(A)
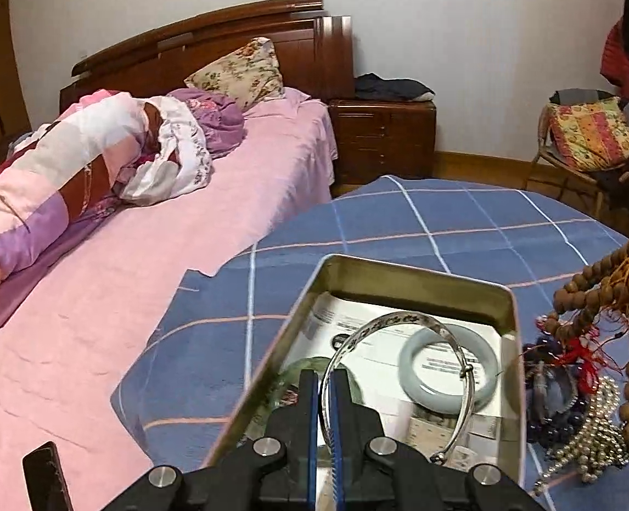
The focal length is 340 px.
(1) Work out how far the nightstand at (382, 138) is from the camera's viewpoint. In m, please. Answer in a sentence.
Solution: Its depth is about 1.611 meters.
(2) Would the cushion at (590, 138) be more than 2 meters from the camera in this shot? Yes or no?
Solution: No
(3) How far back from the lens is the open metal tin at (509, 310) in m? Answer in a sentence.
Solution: The camera is 0.213 meters from the open metal tin at (509, 310).
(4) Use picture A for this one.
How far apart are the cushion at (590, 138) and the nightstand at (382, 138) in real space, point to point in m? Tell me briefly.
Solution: 1.012 meters or so.
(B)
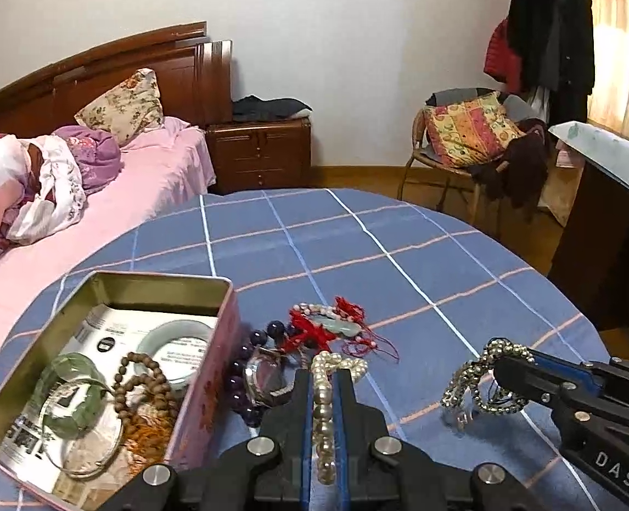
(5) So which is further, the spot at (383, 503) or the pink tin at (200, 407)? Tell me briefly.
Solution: Probably the pink tin at (200, 407).
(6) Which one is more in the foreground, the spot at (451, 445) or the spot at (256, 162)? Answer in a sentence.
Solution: That's the spot at (451, 445).
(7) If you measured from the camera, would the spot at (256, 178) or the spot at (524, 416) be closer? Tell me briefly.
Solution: Looks like the spot at (524, 416).
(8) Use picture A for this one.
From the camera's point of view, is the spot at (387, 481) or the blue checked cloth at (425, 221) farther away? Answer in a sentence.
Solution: The blue checked cloth at (425, 221) is the farther one.
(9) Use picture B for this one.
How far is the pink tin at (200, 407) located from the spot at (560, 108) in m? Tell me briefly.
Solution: Straight line: 2.067 meters.
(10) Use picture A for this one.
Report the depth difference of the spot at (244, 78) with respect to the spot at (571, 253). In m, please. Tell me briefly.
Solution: Looks like 1.148 meters.
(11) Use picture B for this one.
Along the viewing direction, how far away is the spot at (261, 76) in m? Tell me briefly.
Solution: Around 1.799 meters.
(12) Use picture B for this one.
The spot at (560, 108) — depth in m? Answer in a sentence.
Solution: It's roughly 1.370 meters from the lens.
